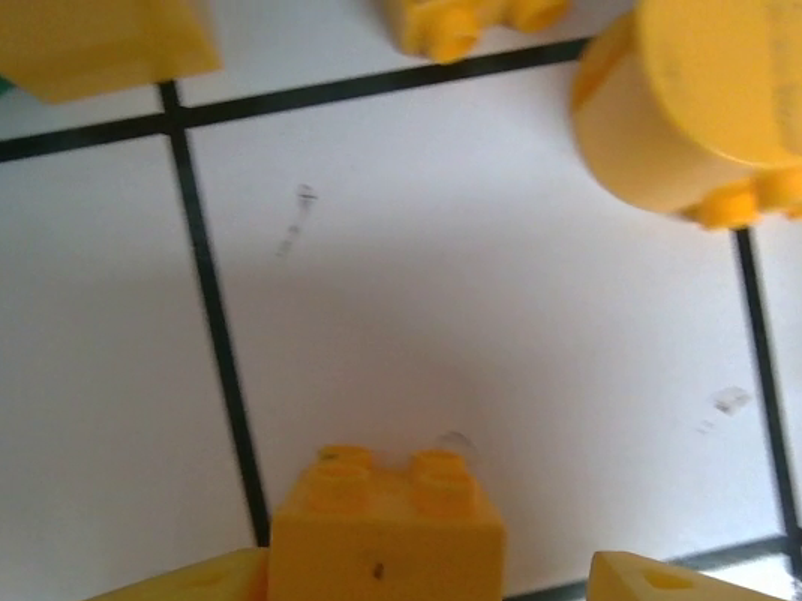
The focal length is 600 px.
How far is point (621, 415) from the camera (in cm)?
11.2
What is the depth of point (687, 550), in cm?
11.4
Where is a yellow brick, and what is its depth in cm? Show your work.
Pixel: (384, 600)
Endpoints: (268, 580), (501, 590)
Size in pixels = sqrt((501 - 268)^2 + (590 - 580)^2) = 233 px
Real size ≈ 3.1 cm
Distance = focal length * real size / size in pixels = 600 * 3.1 / 233 = 8.0 cm
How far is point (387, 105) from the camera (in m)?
0.107
